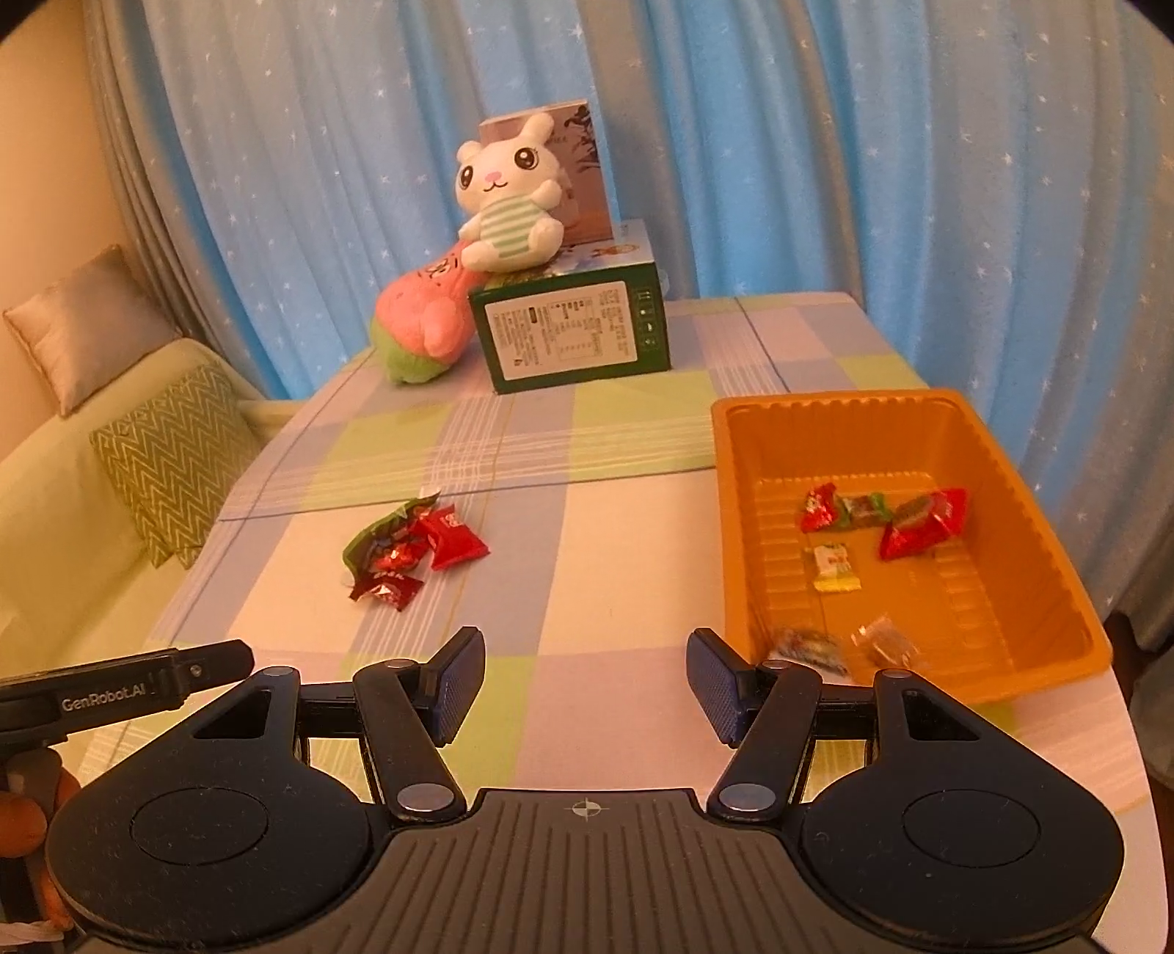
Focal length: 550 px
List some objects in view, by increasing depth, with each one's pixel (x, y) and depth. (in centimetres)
1. orange plastic tray: [999, 610], 28.3 cm
2. red candy packet: [924, 522], 32.1 cm
3. yellow candy packet: [835, 574], 33.6 cm
4. green candy packet: [871, 509], 36.9 cm
5. red candy packet: [822, 508], 37.5 cm
6. red candy packet: [398, 590], 40.6 cm
7. green candy packet: [359, 552], 41.7 cm
8. red candy packet: [451, 541], 42.7 cm
9. white plush toy: [509, 187], 52.0 cm
10. green cardboard box: [596, 310], 56.2 cm
11. pink plush toy: [421, 323], 63.5 cm
12. green patterned pillow: [174, 460], 104.6 cm

